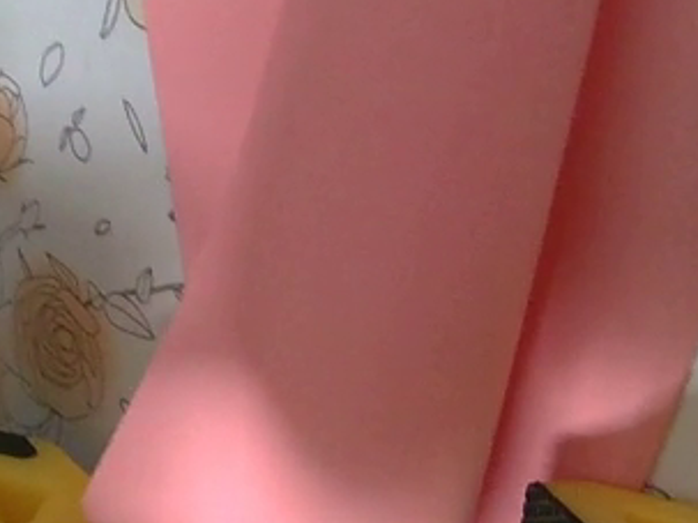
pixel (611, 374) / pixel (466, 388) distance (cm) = 1.5
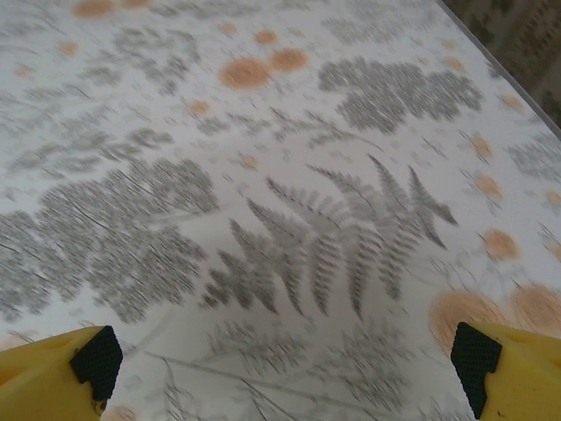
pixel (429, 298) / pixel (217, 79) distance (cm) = 22.2
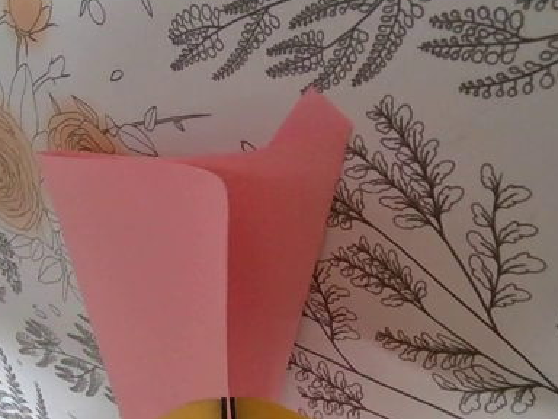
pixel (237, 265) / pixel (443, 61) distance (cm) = 4.7
